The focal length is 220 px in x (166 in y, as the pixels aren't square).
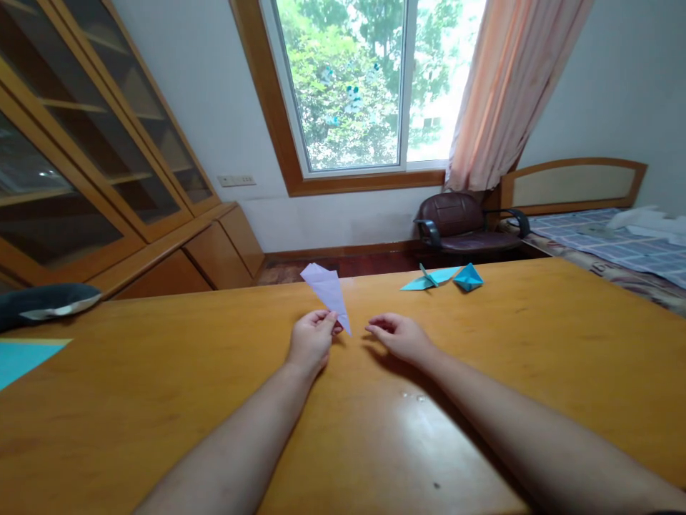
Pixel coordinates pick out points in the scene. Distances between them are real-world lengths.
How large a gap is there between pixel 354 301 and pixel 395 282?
130 mm

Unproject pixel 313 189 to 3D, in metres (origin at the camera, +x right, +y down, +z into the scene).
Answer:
(-0.209, -0.651, 1.616)

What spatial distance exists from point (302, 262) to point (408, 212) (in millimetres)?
1055

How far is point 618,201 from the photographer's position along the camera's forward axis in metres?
1.589

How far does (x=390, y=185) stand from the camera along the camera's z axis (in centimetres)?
165.9

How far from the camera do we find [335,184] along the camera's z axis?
1.596 meters

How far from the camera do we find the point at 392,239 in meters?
1.964

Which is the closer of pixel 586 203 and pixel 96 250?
pixel 96 250

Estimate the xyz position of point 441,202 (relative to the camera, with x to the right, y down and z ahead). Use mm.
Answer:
(755, -555, 1664)

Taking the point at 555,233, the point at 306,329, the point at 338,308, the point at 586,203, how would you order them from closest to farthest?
the point at 306,329, the point at 338,308, the point at 555,233, the point at 586,203

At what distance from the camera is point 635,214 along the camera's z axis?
4.699 ft

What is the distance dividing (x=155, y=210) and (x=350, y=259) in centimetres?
155.0

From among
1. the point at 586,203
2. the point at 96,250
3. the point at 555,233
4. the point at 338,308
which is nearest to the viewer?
the point at 338,308

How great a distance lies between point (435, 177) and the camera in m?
1.652

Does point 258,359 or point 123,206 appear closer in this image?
point 258,359

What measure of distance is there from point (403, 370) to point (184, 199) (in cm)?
149.5

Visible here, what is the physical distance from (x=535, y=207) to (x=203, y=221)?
7.487ft

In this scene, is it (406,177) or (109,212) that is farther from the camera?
(406,177)

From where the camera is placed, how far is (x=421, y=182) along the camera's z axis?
1684 mm

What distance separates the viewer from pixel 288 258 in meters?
2.003

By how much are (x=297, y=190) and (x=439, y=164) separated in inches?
43.26

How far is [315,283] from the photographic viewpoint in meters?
0.405

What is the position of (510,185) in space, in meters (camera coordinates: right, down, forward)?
(1.185, -0.677, 1.521)
